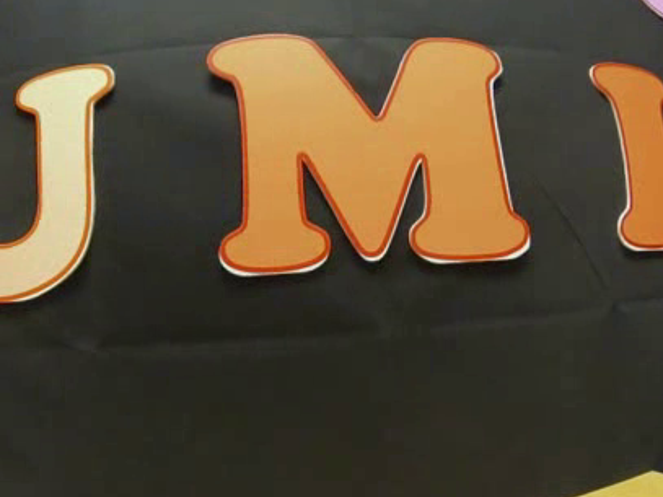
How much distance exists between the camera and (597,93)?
648mm

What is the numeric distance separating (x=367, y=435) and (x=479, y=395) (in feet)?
0.46

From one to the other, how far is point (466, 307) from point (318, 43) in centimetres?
37.8

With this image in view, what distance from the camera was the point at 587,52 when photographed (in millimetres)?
649

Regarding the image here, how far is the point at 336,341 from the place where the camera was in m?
0.53

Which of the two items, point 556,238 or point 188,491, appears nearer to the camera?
point 188,491

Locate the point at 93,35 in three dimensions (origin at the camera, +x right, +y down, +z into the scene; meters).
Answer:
(-0.268, -0.300, 0.531)

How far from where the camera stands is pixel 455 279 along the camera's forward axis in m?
0.57

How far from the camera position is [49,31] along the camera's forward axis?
1.714 feet

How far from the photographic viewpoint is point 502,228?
57.7cm

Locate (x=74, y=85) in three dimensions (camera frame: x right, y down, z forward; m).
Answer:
(-0.282, -0.220, 0.517)

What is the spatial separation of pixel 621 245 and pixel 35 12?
82.3 cm

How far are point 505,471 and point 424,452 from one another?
0.12 m

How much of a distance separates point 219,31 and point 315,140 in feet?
0.64

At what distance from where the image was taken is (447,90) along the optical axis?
581mm

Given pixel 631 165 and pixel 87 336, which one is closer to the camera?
pixel 87 336

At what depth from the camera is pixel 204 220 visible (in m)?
0.52

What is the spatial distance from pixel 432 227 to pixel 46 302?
1.369ft

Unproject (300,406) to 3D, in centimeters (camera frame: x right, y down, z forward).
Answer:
(-2.8, 18.3, 51.0)

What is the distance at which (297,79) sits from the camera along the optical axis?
21.70 inches
